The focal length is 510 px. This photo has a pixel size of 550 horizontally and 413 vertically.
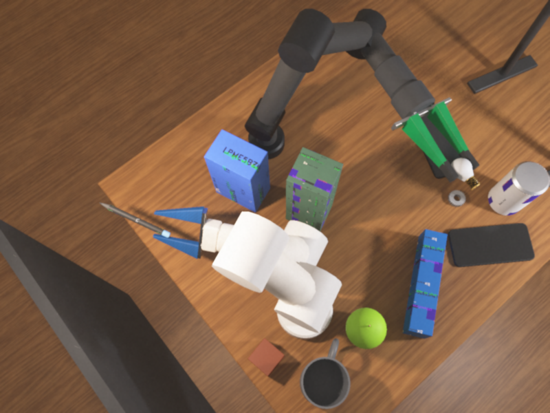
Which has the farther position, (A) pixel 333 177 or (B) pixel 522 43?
(B) pixel 522 43

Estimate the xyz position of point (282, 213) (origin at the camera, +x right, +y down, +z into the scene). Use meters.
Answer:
(0.014, 0.014, 1.014)

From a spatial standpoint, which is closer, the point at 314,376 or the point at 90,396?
the point at 314,376

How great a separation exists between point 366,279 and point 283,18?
1439mm

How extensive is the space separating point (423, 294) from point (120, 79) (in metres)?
1.54

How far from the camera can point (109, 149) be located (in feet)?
6.21

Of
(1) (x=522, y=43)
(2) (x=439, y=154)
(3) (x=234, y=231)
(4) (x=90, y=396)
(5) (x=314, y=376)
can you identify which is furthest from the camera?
(4) (x=90, y=396)

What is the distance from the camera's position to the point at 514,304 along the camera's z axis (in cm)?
167.6

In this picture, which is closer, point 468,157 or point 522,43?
point 468,157

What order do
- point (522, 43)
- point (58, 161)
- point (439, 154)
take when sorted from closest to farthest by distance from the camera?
point (439, 154) → point (522, 43) → point (58, 161)

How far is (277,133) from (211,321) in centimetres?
39.4

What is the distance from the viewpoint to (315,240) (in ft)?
2.80

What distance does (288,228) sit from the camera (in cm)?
87.1

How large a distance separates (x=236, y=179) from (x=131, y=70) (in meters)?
1.32

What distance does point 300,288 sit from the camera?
73.3 cm

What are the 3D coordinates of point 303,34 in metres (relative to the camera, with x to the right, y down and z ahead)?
(0.037, -0.226, 0.665)

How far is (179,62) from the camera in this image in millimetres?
2014

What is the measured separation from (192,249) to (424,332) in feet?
1.42

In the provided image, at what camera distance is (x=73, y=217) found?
1.80 m

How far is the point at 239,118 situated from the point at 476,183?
0.52 meters

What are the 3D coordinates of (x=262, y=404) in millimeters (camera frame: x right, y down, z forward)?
(-40, 620, 1587)

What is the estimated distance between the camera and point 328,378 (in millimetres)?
905

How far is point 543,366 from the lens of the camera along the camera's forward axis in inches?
63.39
